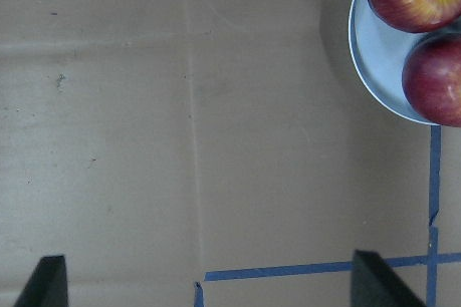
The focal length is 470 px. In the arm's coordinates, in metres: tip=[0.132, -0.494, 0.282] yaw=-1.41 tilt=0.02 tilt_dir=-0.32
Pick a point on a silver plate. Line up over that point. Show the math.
Silver plate: pixel (366, 56)
Going straight down, the gripper lands at: (182, 129)
Offset right in the image ≈ 0.170 m
Offset up in the image ≈ 0.066 m
Image right, in the arm's axes = (cos(yaw), sin(yaw)) = (cos(-1.41), sin(-1.41)) = (0.160, -0.987)
Image up, in the arm's axes = (-sin(yaw), cos(yaw)) = (0.987, 0.160)
Move = offset right × image right + offset up × image up = 0.170 × (0.160, -0.987) + 0.066 × (0.987, 0.160) = (0.092, -0.157) m
Goal = tip + move = (0.132, -0.494) + (0.092, -0.157) = (0.224, -0.651) m
Distance to move = √(0.092² + (-0.157)²) = 0.182 m
Lined up before the move (within 0.02 m)? 0.182 ≥ 0.02, so no
